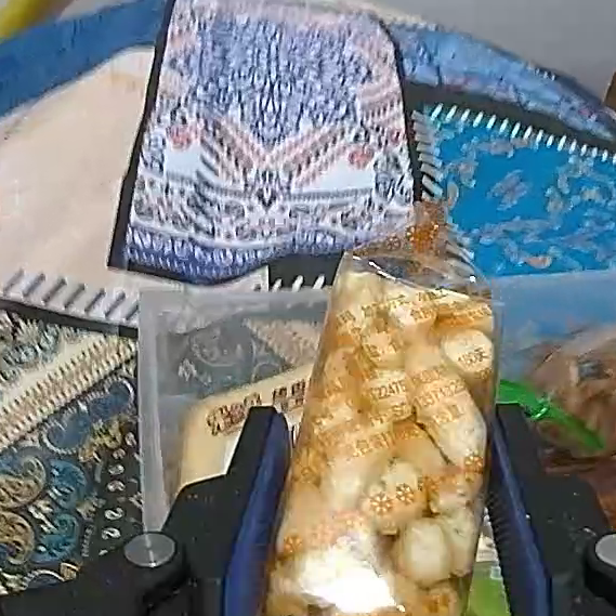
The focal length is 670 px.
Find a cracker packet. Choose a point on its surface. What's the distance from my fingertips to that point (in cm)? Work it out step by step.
Where the fingertips would meet: pixel (388, 428), depth ≈ 13.1 cm
Cracker packet: pixel (372, 555), depth ≈ 9.0 cm
Ahead = object depth − fingertip depth = 9.0 − 13.1 = -4.1 cm
Right of the fingertips ≈ -0.2 cm
Down from the fingertips ≈ 0.9 cm
Distance = √(ahead² + right² + down²) = √((-4.1)² + (-0.2)² + 0.9²) = 4.2 cm
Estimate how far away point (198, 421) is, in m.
0.21
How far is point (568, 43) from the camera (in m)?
1.42
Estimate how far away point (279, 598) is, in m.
0.09
